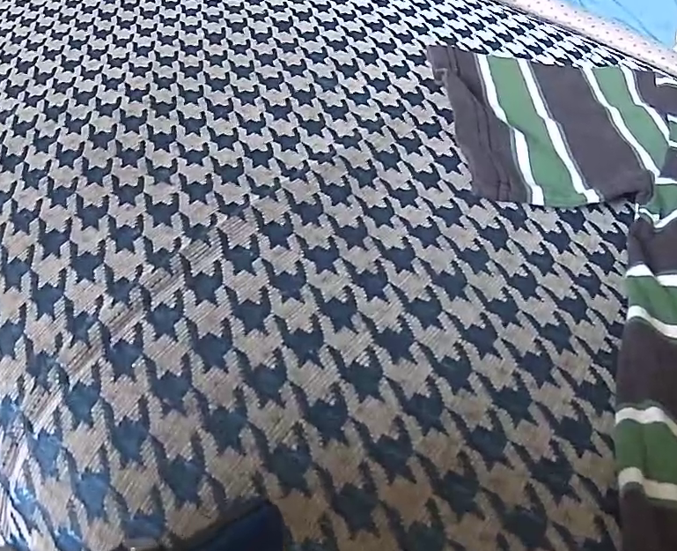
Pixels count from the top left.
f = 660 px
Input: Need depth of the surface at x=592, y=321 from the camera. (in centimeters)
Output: 26.2
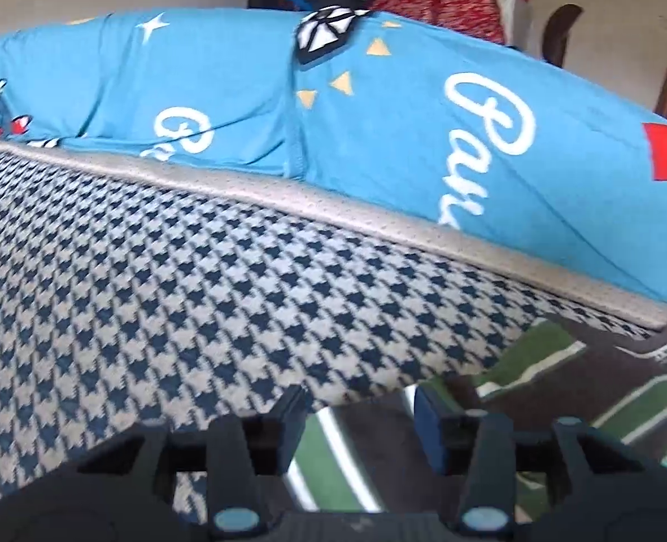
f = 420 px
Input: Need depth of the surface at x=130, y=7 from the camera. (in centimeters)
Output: 105.4
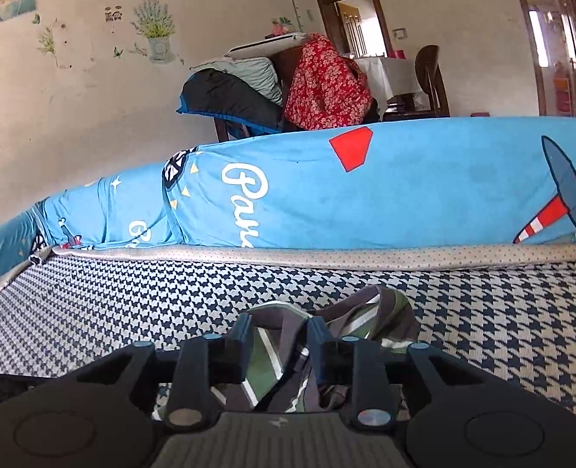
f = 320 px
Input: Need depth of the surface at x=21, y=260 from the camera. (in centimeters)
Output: 77.8
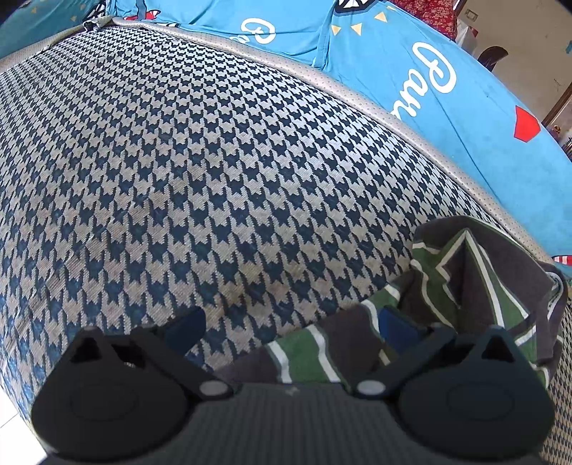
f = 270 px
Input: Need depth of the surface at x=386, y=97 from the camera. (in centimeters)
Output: 33.8
